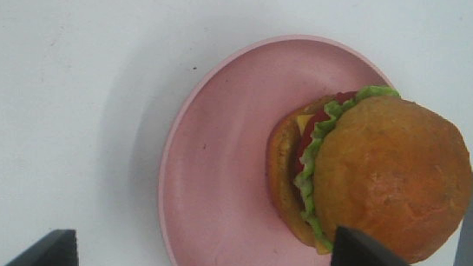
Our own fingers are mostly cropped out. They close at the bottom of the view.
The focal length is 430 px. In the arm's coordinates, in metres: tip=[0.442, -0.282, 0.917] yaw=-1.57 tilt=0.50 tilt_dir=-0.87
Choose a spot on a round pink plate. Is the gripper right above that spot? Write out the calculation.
Round pink plate: at (220, 217)
Spot straight below the gripper: (97, 185)
Gap right in the picture ≈ 0.080 m
Gap up in the picture ≈ -0.025 m
Picture right, in the arm's axes = (cos(yaw), sin(yaw)) = (cos(-1.57), sin(-1.57)) = (0.001, -1.000)
Picture up, in the arm's axes = (-sin(yaw), cos(yaw)) = (1.000, 0.001)
Move = gap right × picture right + gap up × picture up = 0.080 × (0.001, -1.000) + (-0.025) × (1.000, 0.001) = (-0.025, -0.080) m
Goal = tip + move = (0.442, -0.282) + (-0.025, -0.080) = (0.417, -0.362) m
Distance to move = √((-0.025)² + (-0.080)²) = 0.084 m
Lined up (within 0.02 m)? 0.084 ≥ 0.02, so no
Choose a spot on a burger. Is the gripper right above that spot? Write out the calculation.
Burger: at (386, 178)
Spot straight below the gripper: (97, 185)
Gap right in the picture ≈ 0.134 m
Gap up in the picture ≈ 0.010 m
Picture right, in the arm's axes = (cos(yaw), sin(yaw)) = (cos(-1.57), sin(-1.57)) = (0.001, -1.000)
Picture up, in the arm's axes = (-sin(yaw), cos(yaw)) = (1.000, 0.001)
Move = gap right × picture right + gap up × picture up = 0.134 × (0.001, -1.000) + 0.010 × (1.000, 0.001) = (0.010, -0.134) m
Goal = tip + move = (0.442, -0.282) + (0.010, -0.134) = (0.452, -0.416) m
Distance to move = √(0.010² + (-0.134)²) = 0.134 m
Lined up (within 0.02 m)? 0.134 ≥ 0.02, so no
